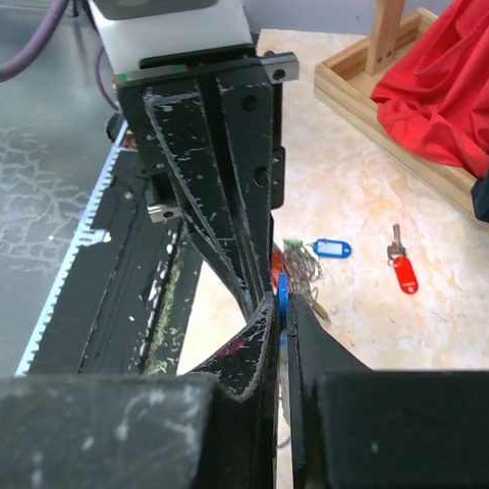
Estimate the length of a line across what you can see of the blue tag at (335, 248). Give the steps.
Actual span ≈ 4.7 cm
Endpoints: (313, 247), (350, 249)
Span in the image = √((350 − 313)² + (249 − 247)²) = 37 px
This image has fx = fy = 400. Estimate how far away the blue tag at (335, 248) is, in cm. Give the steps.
Distance from the camera = focal length × actual span / span in the image = 400 × 4.7 / 37 = 50.8 cm
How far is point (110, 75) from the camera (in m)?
0.641
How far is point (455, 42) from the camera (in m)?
0.495
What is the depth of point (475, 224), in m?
0.514
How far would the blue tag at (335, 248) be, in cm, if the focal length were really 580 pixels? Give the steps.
Distance from the camera = focal length × actual span / span in the image = 580 × 4.7 / 37 = 73.7 cm
